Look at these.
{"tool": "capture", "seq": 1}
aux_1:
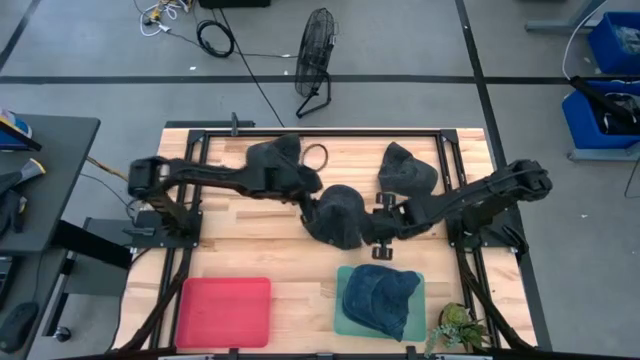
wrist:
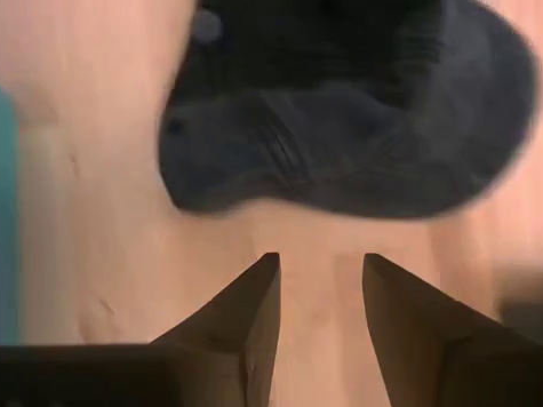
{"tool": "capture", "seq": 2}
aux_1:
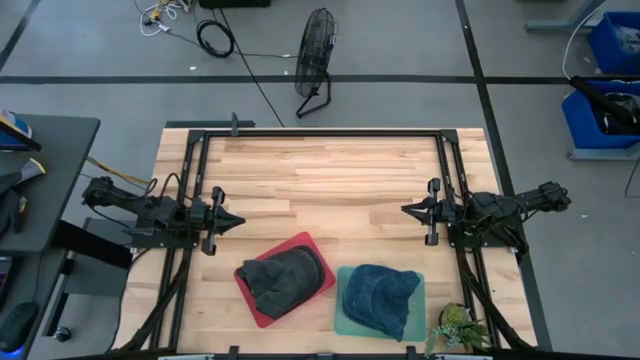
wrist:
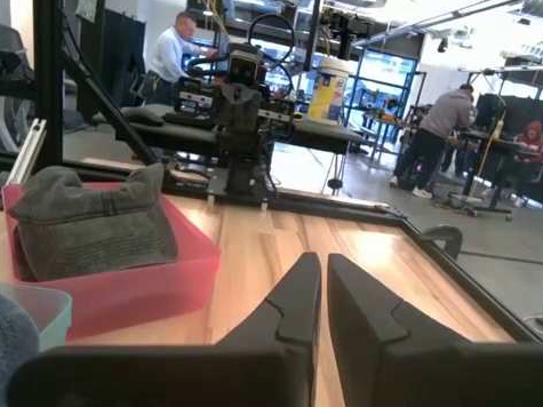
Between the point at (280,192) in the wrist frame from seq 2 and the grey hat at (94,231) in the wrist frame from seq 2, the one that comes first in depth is the grey hat at (94,231) in the wrist frame from seq 2.
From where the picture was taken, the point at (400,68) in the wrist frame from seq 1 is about 17.7 cm away.
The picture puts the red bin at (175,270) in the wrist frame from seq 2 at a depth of 38.1 cm.
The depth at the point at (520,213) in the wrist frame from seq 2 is 488.7 cm.
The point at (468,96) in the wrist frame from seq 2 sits 411.1 cm from the camera.
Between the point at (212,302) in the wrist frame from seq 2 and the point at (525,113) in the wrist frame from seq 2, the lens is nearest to the point at (212,302) in the wrist frame from seq 2.
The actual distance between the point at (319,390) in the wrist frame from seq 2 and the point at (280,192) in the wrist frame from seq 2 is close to 52.6 cm.
